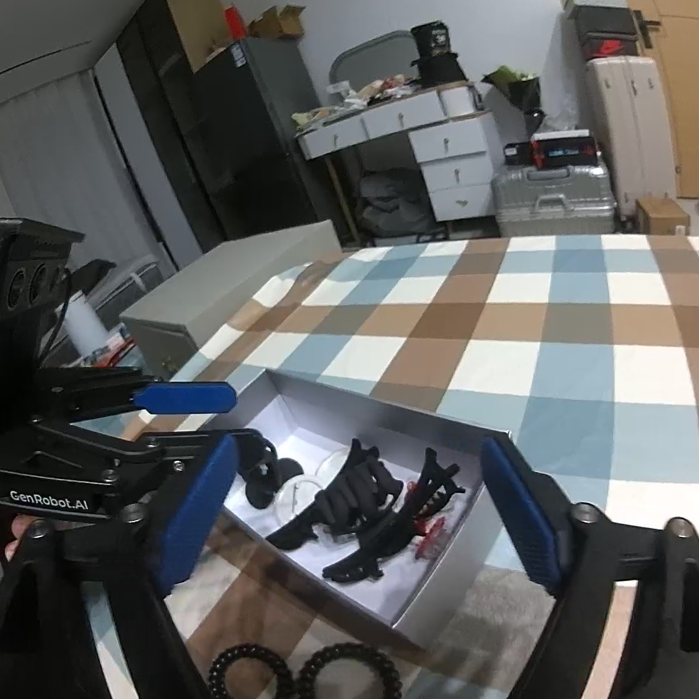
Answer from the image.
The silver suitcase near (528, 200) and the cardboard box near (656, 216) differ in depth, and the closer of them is the cardboard box.
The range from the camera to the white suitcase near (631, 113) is 36 inches.
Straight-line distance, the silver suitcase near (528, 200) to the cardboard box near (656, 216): 20 inches.
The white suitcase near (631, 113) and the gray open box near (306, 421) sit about 61 inches from each other.
